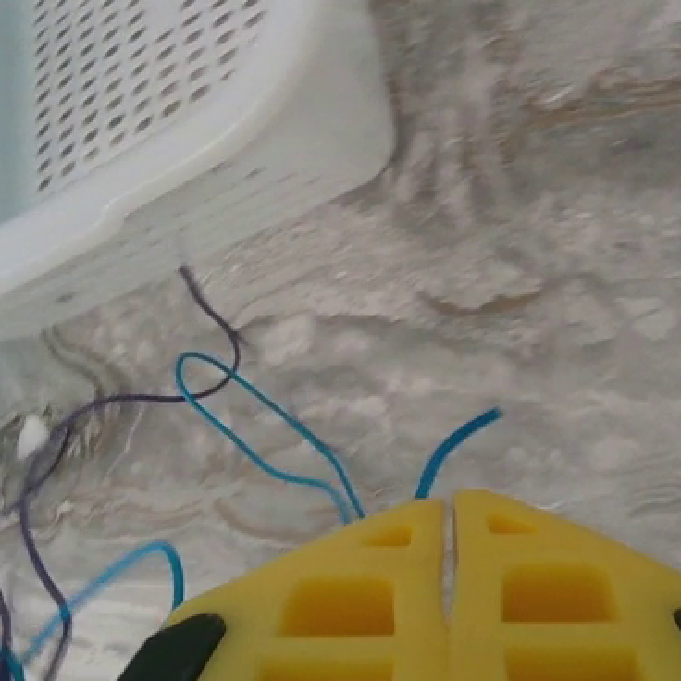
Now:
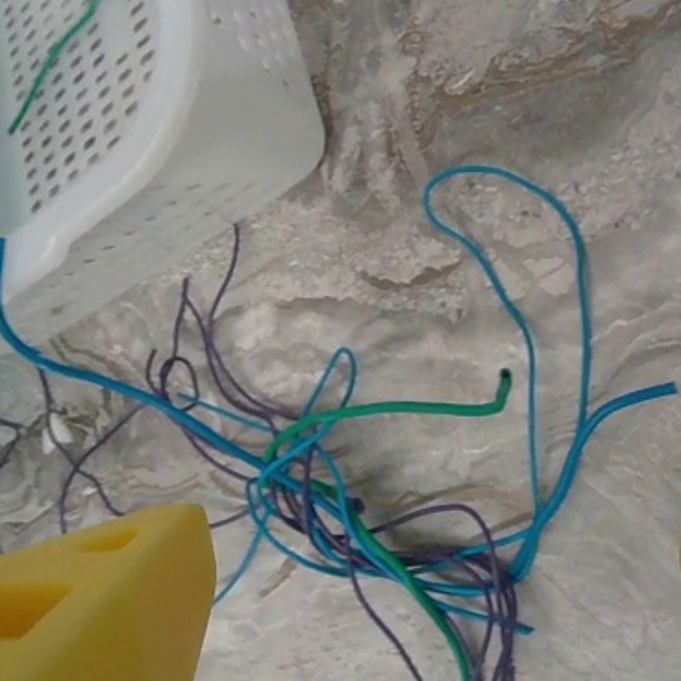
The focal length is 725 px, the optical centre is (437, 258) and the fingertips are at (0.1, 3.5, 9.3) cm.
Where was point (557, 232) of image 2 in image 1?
[660, 270]
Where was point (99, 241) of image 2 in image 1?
[148, 219]
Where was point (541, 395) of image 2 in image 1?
[626, 451]
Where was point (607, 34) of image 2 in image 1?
out of view
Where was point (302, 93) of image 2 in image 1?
[377, 88]
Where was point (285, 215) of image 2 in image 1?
[337, 221]
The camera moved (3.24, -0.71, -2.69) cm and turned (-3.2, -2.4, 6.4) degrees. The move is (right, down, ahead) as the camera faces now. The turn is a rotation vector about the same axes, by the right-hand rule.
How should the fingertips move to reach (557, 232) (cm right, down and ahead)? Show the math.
Match in image 1: (660, 270)
Lens distortion: small
With the camera's turn undone = (660, 270) rotated by (3.2, 2.4, -6.4) degrees = (692, 202)
Shift in x = 692 - 557 = 135 px
Pixels from centre = 692 - 437 = 255 px
Depth = (focal length * move right - pixels from centre * move ahead) / shift = (725 * 3.24 - 255 * (-2.69)) / 135 = (2349 - (-685.95)) / 135 = 3034.95 / 135 = 22.5 cm
Right of the camera = (x - centre x) * depth / focal length = (557 - 437) * 22.5 / 725 = 3.7 cm
Down from the camera = (y - centre y) * depth / focal length = (232 - 258) * 22.5 / 725 = -0.8 cm
Offset = (right, down, depth) - fingertips = (3.7, -0.8, 22.5) - (0.1, 3.5, 9.3) = (3.6, -4.3, 13.2) cm
Is that point where the fingertips would close? no
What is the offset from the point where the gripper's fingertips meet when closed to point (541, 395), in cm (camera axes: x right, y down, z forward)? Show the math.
Match in image 1: (626, 451)
Lens distortion: small
With the camera's turn undone = (626, 451) rotated by (3.2, 2.4, -6.4) degrees = (674, 387)
Shift in x = 674 - 541 = 133 px
Pixels from centre = 674 - 437 = 237 px
Depth = (focal length * move right - pixels from centre * move ahead) / shift = (725 * 3.24 - 237 * (-2.69)) / 133 = (2349 - (-637.53)) / 133 = 2986.53 / 133 = 22.5 cm
Right of the camera = (x - centre x) * depth / focal length = (541 - 437) * 22.5 / 725 = 3.2 cm
Down from the camera = (y - centre y) * depth / focal length = (395 - 258) * 22.5 / 725 = 4.3 cm
Offset = (right, down, depth) - fingertips = (3.2, 4.3, 22.5) - (0.1, 3.5, 9.3) = (3.1, 0.8, 13.2) cm
Is that point where the fingertips would close? no
